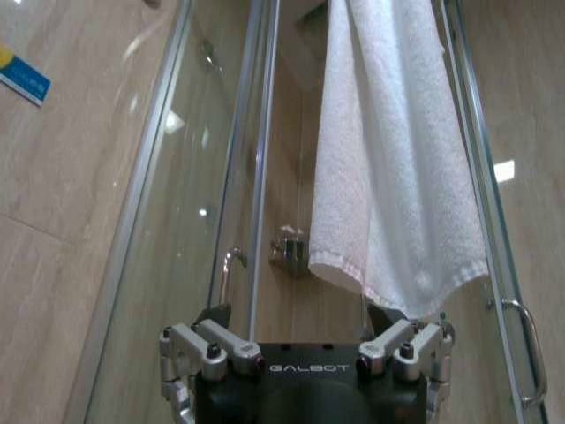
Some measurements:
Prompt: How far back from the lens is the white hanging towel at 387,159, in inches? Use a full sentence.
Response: The range from the camera to the white hanging towel at 387,159 is 18.0 in.

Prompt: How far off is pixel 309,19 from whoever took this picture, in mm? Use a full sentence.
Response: The distance from the camera to pixel 309,19 is 1194 mm.

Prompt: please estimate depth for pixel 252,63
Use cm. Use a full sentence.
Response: Pixel 252,63 lies at roughly 70.2 cm from the camera.

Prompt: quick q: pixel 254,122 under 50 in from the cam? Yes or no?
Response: yes

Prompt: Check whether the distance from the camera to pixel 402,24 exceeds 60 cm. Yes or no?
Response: no

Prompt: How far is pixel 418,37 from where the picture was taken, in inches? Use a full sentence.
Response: The camera sees pixel 418,37 at a depth of 17.9 in.

